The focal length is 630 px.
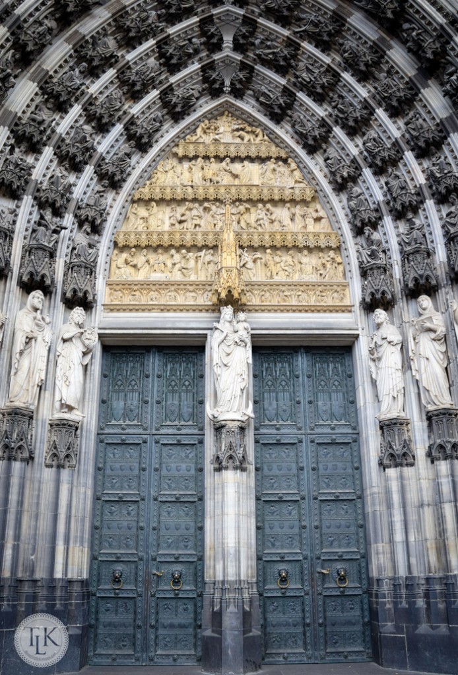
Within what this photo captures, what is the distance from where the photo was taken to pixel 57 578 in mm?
8172

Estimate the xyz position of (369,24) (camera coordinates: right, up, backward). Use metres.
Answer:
(2.25, 5.03, -10.08)

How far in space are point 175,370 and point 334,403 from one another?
2.54 meters

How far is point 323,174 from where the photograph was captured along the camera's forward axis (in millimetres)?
10719

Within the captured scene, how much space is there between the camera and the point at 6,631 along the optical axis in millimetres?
7652

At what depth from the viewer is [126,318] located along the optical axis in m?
9.77

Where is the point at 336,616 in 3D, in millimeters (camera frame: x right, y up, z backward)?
(1508, -3930, -8820)

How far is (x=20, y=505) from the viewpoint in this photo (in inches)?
319

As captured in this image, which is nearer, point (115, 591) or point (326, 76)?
point (115, 591)

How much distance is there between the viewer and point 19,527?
805 cm

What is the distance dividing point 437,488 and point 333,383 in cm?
229

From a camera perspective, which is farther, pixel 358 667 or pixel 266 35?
pixel 266 35

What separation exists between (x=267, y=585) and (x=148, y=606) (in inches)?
66.9

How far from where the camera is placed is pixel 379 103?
1006cm

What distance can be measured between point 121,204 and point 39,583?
19.4ft

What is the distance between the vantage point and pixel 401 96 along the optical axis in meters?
9.74

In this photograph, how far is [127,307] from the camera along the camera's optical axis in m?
9.81

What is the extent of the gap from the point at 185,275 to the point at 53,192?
238 cm

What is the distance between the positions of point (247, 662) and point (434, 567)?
2706 mm

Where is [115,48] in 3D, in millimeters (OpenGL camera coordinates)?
(-1833, 4661, -10102)

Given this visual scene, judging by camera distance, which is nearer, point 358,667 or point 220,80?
point 358,667
